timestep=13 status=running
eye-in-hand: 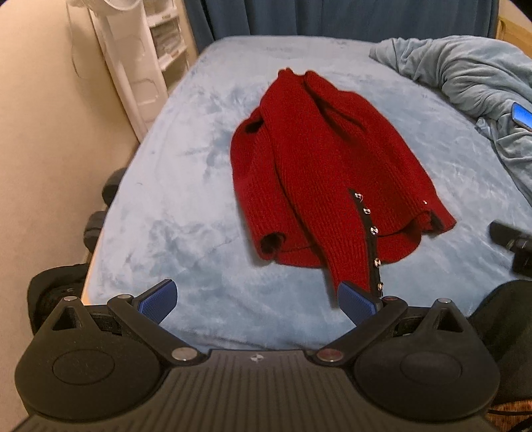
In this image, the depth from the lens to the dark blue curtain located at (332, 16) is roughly 99.2 centimeters.
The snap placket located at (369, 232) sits 31.3 centimeters from the camera.
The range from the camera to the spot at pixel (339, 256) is 29.9 centimeters.
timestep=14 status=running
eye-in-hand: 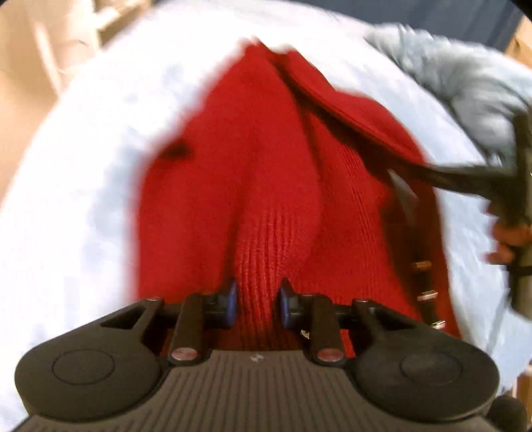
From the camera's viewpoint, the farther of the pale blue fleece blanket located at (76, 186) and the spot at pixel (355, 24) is the spot at pixel (355, 24).
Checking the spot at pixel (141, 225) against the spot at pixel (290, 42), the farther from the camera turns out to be the spot at pixel (290, 42).
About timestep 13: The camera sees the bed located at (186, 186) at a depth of 42.6 centimeters.
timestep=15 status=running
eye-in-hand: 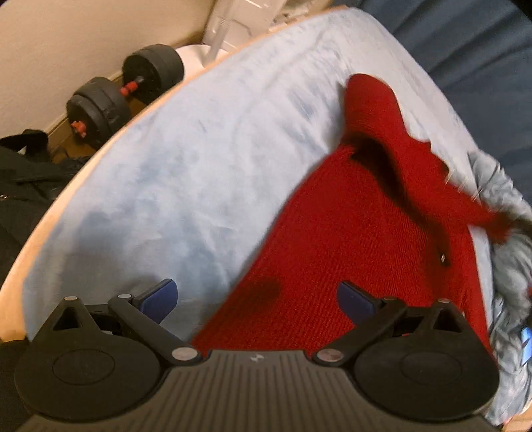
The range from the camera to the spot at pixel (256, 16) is 68.2 centimeters.
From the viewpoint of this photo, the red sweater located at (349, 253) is 25.3 centimeters away.
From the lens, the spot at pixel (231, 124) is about 25.0 centimeters away.
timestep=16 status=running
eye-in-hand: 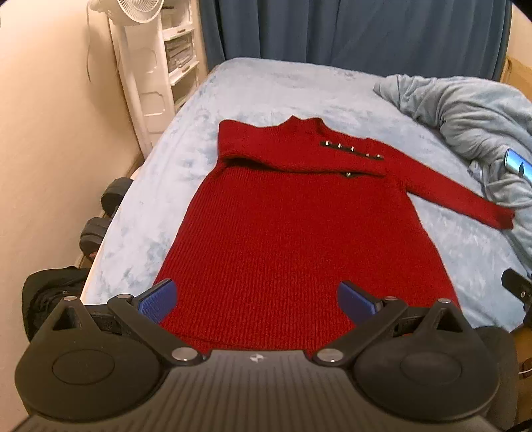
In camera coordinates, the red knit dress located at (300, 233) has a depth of 42.5 centimeters.
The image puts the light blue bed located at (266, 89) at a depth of 89.7 centimeters.
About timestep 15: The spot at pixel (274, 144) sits 26.6 centimeters from the camera.
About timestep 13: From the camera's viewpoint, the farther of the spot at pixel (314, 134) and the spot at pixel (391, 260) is the spot at pixel (314, 134).
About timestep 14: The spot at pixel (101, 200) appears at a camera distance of 26.4 centimeters.
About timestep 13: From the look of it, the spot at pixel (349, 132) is 45.4 centimeters from the camera.
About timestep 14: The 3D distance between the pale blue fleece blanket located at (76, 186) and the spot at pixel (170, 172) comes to 14.7 centimeters.
